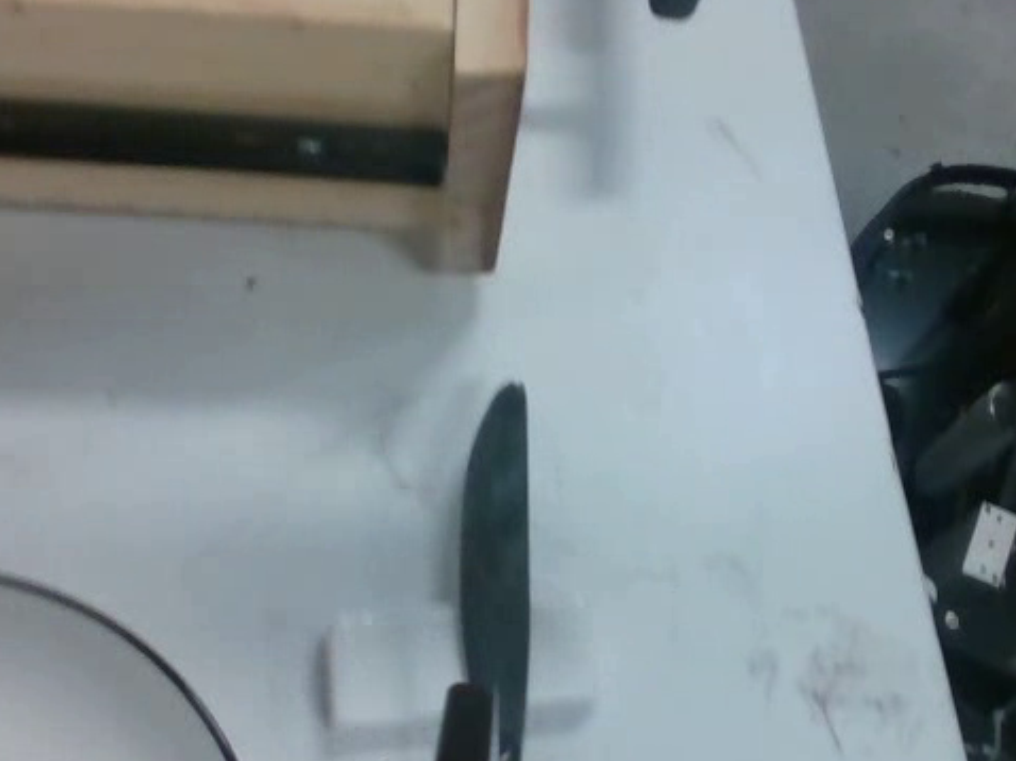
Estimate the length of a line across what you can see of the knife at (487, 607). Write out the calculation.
Actual size ≈ 1.8 cm
Edge pixels: (460, 607), (530, 607)
Apparent size = 530 - 460 = 70 px
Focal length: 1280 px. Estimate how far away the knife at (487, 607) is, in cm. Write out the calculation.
Depth = focal length × actual size / apparent size = 1280 × 1.8 / 70 = 32.9 cm
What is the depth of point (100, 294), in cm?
37.5
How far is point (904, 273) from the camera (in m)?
0.839
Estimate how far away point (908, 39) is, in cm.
107.9
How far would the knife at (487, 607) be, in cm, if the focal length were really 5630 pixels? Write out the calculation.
Depth = focal length × actual size / apparent size = 5630 × 1.8 / 70 = 144.8 cm
